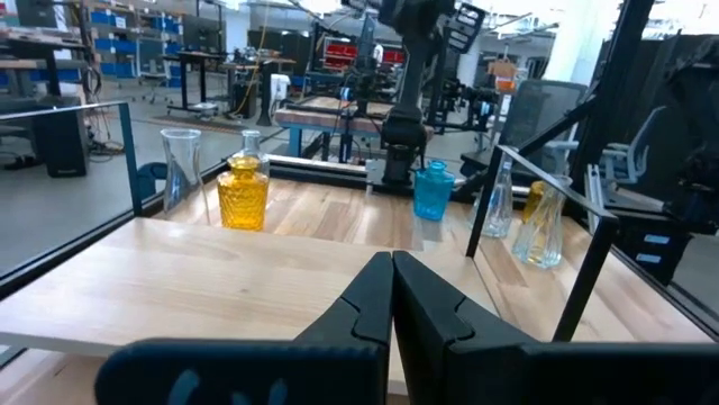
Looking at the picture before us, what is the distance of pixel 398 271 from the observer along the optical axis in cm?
8.8

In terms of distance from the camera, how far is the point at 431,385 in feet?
0.22

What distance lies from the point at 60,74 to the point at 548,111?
4.53 meters

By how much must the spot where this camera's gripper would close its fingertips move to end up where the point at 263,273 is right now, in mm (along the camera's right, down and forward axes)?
(-105, 47, 243)

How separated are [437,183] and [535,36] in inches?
145.46

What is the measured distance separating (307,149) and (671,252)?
5.927 feet

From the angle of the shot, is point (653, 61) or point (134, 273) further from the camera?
point (653, 61)

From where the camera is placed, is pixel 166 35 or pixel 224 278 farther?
pixel 166 35

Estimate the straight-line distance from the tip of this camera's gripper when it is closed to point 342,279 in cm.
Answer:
25.7

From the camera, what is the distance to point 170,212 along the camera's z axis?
0.43 meters

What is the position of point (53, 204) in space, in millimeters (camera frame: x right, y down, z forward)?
(-2145, -9, 2502)

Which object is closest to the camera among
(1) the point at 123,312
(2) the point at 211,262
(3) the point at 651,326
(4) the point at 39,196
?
(1) the point at 123,312

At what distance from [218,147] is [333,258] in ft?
11.94

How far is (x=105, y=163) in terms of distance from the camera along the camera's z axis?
3.39 metres

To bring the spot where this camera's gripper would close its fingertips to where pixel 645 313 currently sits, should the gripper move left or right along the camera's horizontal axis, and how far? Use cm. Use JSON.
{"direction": "right", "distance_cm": 33.5}

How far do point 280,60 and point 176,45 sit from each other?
1.24m

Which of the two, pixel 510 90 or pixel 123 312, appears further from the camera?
pixel 510 90

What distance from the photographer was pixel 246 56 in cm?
406.5

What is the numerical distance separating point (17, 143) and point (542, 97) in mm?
4484

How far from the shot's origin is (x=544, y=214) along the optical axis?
1.772 ft

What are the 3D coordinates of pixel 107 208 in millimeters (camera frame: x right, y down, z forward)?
(-1786, 22, 2530)

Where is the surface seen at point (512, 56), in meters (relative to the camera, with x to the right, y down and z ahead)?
(1.530, -1.503, 3.656)

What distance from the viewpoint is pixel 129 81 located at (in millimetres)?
4340

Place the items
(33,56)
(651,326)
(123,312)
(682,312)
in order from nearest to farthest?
(123,312), (651,326), (682,312), (33,56)

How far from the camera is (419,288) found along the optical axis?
7.9 cm

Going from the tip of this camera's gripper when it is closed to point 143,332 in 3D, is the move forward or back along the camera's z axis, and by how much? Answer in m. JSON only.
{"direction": "forward", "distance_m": 0.156}

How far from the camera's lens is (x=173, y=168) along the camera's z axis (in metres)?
0.43
